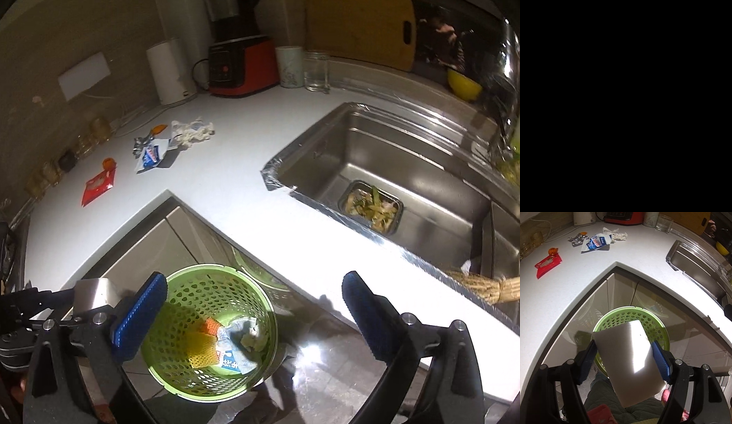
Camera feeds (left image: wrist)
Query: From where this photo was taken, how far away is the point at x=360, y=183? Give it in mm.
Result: The camera is 552 mm from the point at x=360, y=183.
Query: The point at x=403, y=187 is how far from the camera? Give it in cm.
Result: I'd estimate 50.4 cm.
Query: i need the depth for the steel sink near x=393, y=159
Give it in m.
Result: That's 0.486 m.
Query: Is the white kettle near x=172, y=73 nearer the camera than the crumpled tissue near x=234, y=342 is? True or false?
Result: False.
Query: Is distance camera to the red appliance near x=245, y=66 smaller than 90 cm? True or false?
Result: True.
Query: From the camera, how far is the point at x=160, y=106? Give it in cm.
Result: 71.0 cm or so.
